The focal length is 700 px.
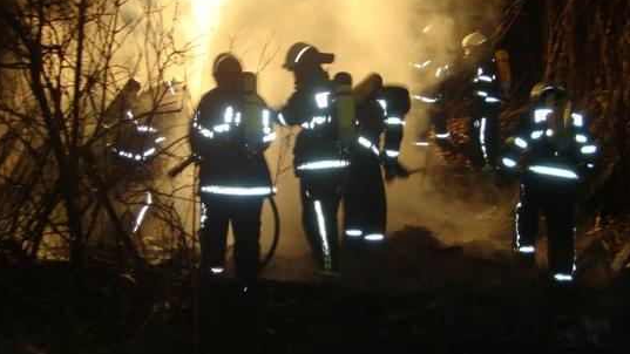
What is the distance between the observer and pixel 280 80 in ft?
25.0

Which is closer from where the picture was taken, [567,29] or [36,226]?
[36,226]

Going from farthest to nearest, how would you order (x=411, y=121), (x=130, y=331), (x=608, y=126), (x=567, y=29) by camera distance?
(x=411, y=121) → (x=567, y=29) → (x=608, y=126) → (x=130, y=331)

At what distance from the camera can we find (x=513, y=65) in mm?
13301

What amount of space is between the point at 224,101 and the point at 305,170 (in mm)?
1051

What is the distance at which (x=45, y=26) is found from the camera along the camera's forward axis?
4.31 meters

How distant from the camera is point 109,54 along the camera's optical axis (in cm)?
441

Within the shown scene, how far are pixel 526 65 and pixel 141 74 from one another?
9.23 m

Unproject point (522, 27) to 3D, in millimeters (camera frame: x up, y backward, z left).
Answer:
(2864, -13372, -3974)

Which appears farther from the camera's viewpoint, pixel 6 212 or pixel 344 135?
pixel 344 135

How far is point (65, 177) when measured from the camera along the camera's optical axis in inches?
175

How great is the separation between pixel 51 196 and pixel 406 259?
3.15 m

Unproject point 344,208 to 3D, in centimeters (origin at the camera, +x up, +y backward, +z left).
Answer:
(-27, -622, -26)

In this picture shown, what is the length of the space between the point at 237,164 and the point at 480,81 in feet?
15.3

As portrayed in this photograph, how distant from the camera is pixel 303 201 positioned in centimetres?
589

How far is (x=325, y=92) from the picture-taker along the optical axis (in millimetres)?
5583

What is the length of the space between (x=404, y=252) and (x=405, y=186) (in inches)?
112

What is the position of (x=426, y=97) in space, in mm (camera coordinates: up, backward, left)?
(1200, -10591, -1686)

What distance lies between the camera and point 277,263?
6202 mm

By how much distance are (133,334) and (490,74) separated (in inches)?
236

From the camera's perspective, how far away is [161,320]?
14.3 ft

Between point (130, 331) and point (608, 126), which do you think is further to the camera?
point (608, 126)

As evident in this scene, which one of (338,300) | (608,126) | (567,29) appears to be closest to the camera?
(338,300)
